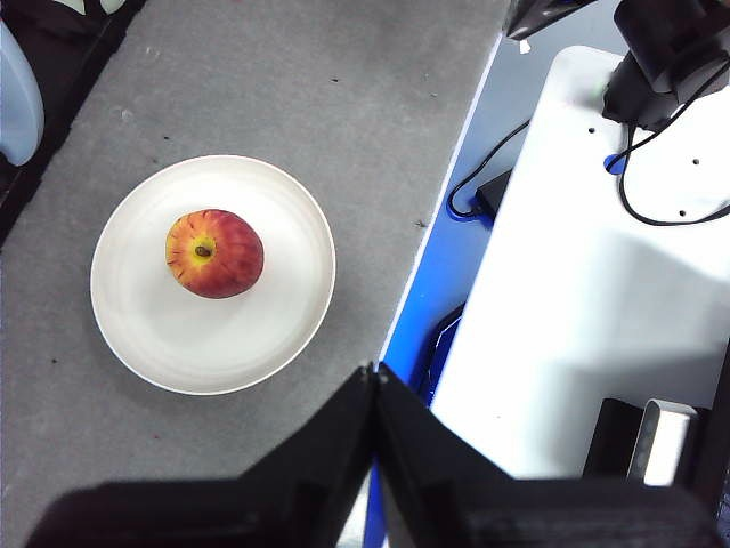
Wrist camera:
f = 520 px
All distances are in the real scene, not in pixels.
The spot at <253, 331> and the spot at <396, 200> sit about 0.17 meters from each other.
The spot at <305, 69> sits 0.49 meters from the camera.
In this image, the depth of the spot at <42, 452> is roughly 0.42 meters.
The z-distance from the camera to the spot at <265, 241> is 0.45 meters.
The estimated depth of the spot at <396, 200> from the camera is 0.46 meters.
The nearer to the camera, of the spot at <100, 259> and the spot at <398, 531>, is the spot at <398, 531>.
